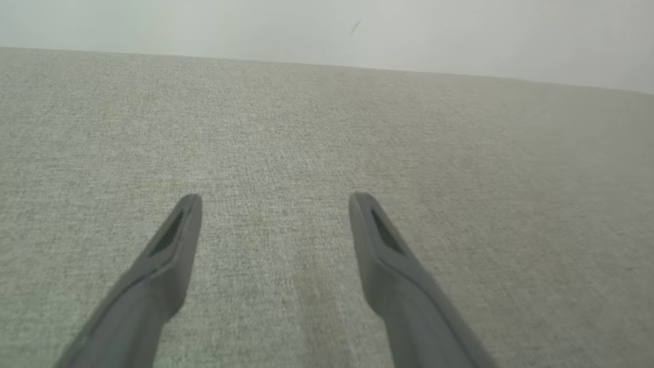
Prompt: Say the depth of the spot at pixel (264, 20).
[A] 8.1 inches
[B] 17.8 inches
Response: B

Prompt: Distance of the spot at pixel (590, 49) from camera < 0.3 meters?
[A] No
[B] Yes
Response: A

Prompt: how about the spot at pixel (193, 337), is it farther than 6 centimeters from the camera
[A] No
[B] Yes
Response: B

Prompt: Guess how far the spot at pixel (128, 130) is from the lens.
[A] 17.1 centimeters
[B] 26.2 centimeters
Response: A

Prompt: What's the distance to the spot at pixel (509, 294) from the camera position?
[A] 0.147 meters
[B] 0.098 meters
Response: A

